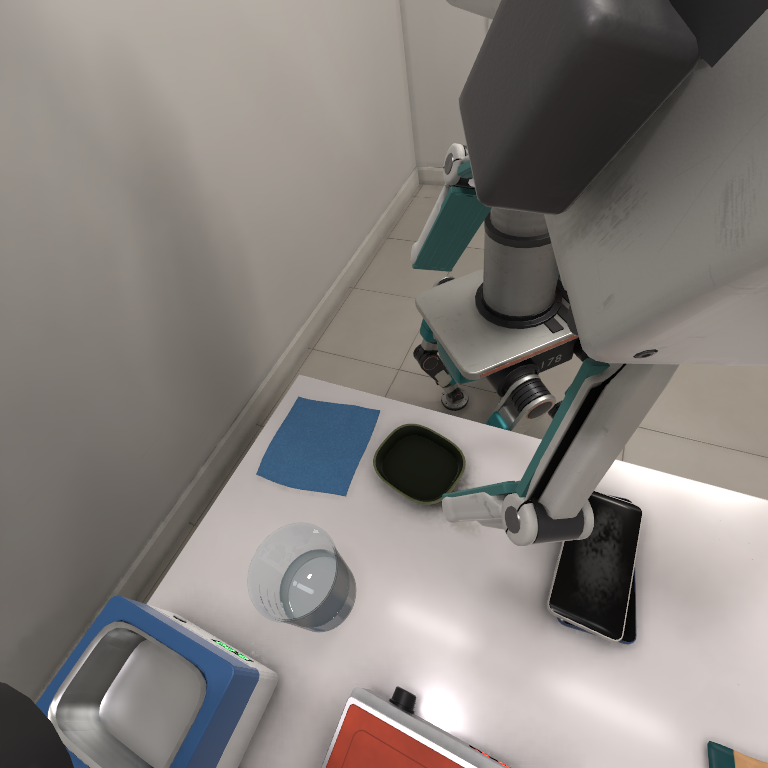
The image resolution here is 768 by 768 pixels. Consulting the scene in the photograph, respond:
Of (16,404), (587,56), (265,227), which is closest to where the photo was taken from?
(587,56)

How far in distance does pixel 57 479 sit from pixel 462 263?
1706 mm

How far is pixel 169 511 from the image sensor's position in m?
1.33

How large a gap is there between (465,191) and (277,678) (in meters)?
0.48

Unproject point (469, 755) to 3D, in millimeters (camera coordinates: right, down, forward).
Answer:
(68, 296, 338)

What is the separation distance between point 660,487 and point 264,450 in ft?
1.69

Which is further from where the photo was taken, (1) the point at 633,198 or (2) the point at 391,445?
(2) the point at 391,445

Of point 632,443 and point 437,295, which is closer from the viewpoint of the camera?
point 437,295

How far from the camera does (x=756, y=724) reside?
14.35 inches

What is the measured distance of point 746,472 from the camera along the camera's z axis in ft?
4.00

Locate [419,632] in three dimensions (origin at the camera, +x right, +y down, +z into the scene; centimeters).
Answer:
(3.8, 26.2, 44.7)

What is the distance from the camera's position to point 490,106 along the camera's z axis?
82mm

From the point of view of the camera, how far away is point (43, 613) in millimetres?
1041

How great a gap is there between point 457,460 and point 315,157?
1.45m

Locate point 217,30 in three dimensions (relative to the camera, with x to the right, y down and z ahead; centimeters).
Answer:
(-43.4, -92.1, 110.2)

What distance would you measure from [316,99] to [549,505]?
1766mm

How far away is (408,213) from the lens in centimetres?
232.4

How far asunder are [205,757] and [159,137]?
1202 millimetres

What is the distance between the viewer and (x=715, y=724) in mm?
369

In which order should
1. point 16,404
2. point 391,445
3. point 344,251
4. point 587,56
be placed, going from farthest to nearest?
1. point 344,251
2. point 16,404
3. point 391,445
4. point 587,56

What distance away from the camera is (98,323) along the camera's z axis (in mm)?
999

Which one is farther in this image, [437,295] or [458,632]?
[437,295]

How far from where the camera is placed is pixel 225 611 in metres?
0.49
